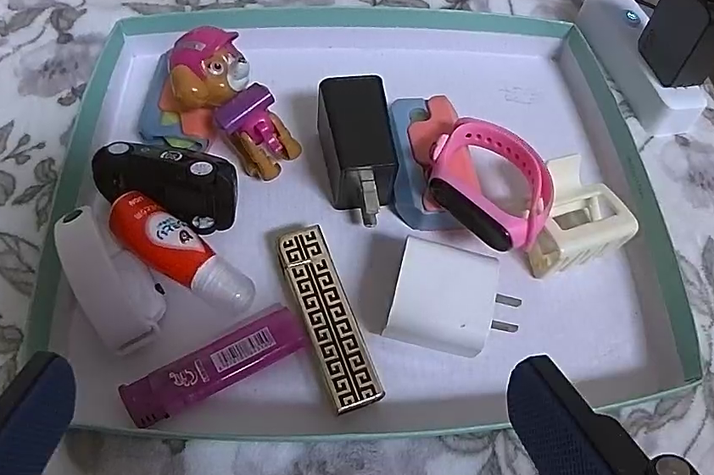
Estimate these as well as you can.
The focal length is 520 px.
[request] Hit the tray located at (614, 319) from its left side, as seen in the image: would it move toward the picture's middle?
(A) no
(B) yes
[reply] (A) no
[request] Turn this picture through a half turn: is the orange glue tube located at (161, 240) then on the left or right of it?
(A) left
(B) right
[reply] (B) right
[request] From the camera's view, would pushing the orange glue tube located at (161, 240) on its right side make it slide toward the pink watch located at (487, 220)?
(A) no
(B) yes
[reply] (A) no
